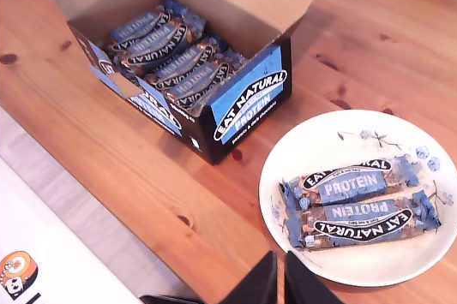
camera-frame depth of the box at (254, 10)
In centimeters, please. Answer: Somewhere near 43.8 cm.
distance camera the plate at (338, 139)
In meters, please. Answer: That's 0.435 m.
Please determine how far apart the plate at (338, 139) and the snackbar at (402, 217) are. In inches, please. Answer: Straight line: 4.7 in.
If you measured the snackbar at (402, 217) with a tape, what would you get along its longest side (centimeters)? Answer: Estimated 13.9 cm.
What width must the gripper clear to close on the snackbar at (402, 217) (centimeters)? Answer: Roughly 4.1 cm.
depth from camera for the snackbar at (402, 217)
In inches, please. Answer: I'd say 14.3 in.
